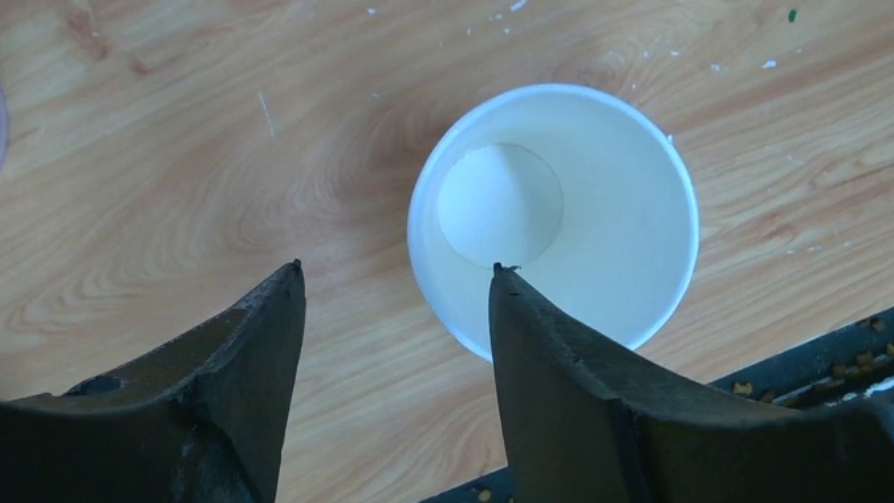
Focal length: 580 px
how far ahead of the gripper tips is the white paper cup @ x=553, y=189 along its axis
About 10.3 centimetres along the axis.
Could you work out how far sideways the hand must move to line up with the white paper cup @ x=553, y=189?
Looks like 7.5 centimetres right.
